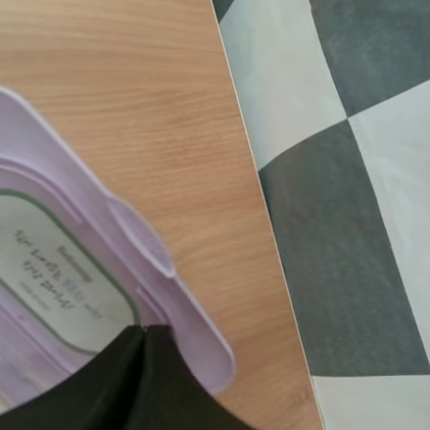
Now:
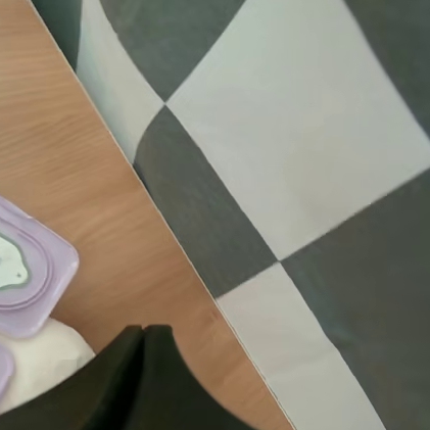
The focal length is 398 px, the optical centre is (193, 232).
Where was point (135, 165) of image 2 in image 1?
[262, 176]
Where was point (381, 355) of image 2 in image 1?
out of view
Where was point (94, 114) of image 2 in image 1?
[232, 97]
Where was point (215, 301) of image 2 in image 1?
[310, 379]
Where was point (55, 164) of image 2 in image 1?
[173, 149]
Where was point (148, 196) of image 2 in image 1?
[268, 220]
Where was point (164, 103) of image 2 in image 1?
[347, 118]
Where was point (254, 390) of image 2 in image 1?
out of view
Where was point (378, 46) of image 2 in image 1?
out of view
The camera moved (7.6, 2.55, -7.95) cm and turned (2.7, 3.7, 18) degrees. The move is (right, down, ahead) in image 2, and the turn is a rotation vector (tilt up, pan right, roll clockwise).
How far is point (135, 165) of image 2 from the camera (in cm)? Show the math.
In image 1: (262, 176)
Lens distortion: small
Without the rotation = (262, 176) rotated by (-2.7, -3.7, -18) degrees = (218, 181)
Shift in x = 218 − 135 = 83 px
Pixels from centre = 218 − 193 = 25 px
Depth = (focal length × move right − pixels from centre × move ahead) ÷ shift = (398 × 7.6 − 25 × (-7.95)) ÷ 83 = (3024.8 − (-198.75)) ÷ 83 = 3223.55 ÷ 83 = 38.8 cm
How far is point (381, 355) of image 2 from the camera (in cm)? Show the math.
In image 1: out of view, so can't triangulate
Depth by eye ≈ 25.7 cm
